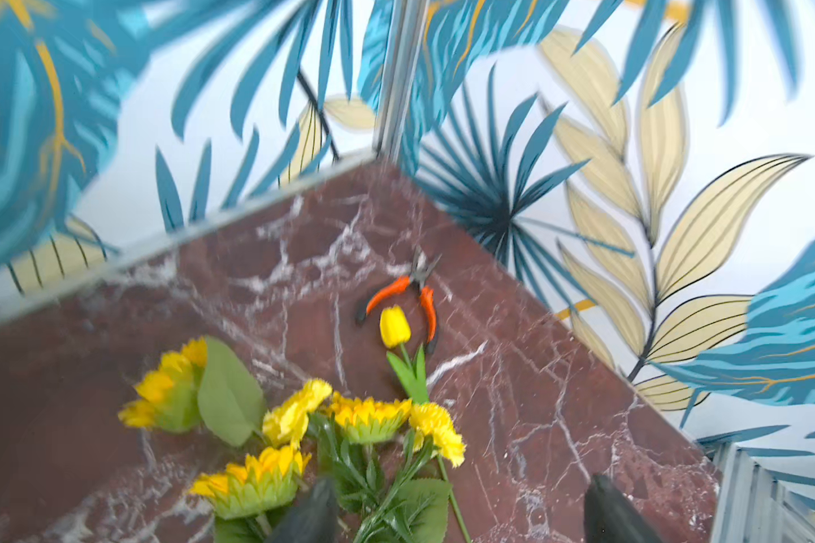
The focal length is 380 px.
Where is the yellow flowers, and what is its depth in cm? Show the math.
Location: (371, 416)
Edge pixels: (334, 419), (403, 423)
Span in pixels = √((403 − 334)² + (423 − 419)²) = 69 px
Actual span ≈ 6.9 cm
Depth = focal length × actual span ÷ span in pixels = 380 × 6.9 ÷ 69 = 38.0 cm
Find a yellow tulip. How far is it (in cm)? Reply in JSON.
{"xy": [393, 326], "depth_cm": 46.5}
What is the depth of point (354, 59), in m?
0.553
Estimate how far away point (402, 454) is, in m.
0.422
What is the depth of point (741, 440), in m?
0.569
